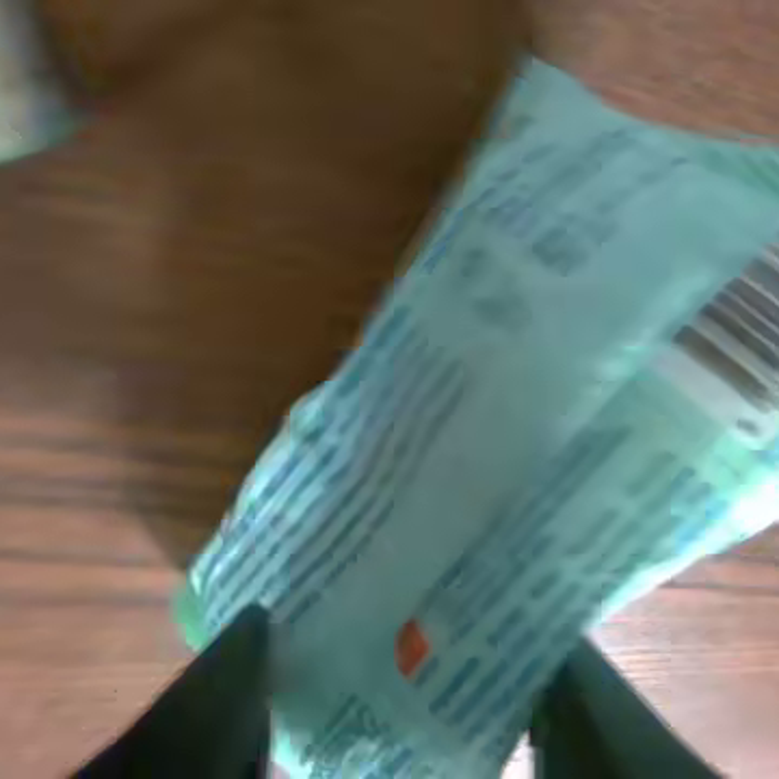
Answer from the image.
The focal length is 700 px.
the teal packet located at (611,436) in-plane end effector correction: 2 cm to the right / 4 cm up.
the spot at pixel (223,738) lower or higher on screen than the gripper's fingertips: Lower.
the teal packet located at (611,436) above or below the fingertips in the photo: Above.
